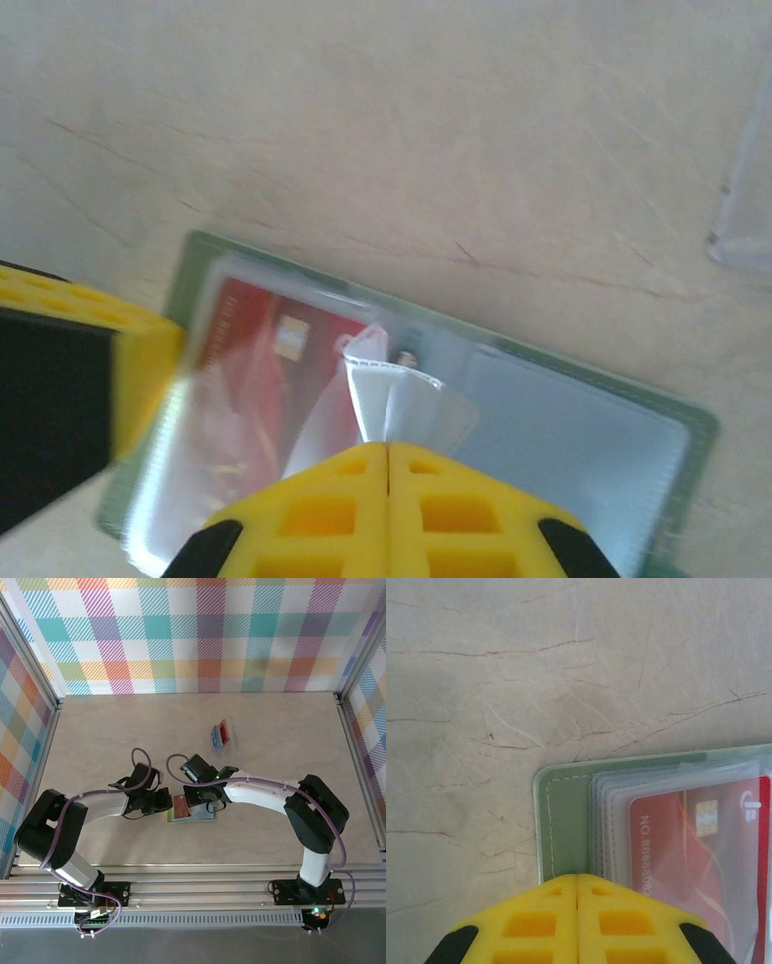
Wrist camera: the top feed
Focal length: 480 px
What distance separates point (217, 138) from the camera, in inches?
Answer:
6.0 in.
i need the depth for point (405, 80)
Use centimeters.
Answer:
I'd estimate 14.2 cm.
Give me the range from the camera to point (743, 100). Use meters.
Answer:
About 0.125 m.
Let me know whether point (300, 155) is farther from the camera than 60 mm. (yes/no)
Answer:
Yes
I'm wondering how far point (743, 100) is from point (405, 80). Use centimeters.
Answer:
9.2 cm or so.
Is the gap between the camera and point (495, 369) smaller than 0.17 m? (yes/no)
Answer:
Yes
